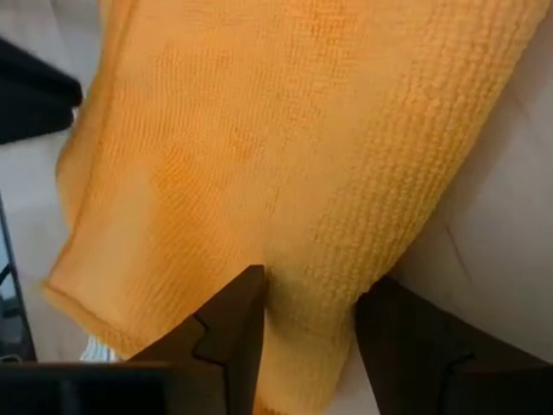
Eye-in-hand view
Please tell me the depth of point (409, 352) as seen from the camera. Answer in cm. Around 7.2 cm.
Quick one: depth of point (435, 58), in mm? It's 78 mm away.
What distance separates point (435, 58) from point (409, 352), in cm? 5.7 cm or so.
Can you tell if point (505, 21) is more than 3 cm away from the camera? Yes.
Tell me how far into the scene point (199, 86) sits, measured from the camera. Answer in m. I'd say 0.134 m.
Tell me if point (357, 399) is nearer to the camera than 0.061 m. No.
